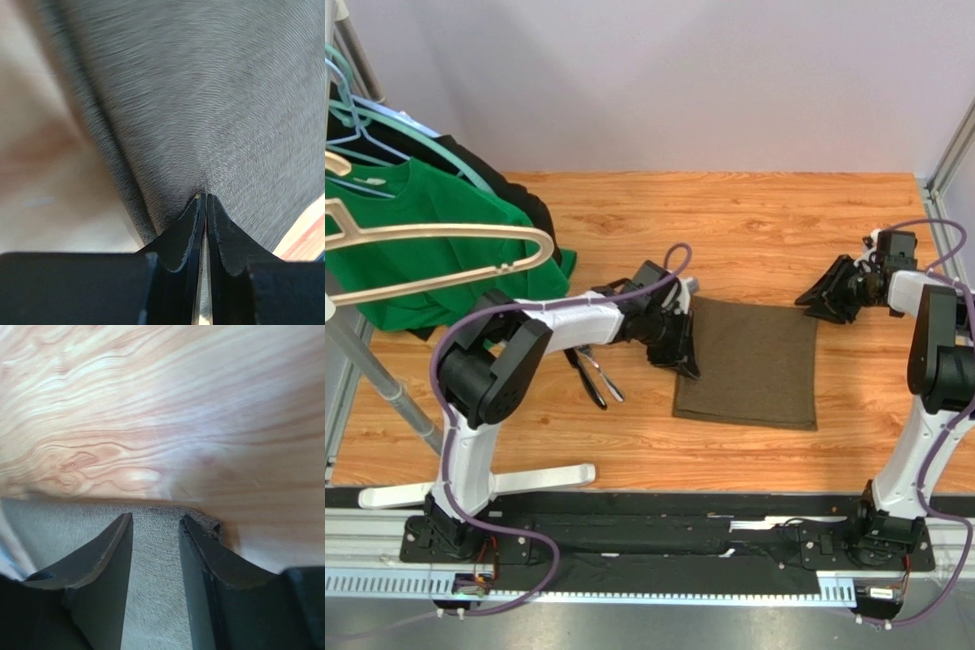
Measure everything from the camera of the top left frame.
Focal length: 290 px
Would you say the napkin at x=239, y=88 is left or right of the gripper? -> Right
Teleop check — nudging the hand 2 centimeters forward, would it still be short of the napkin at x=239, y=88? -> Yes
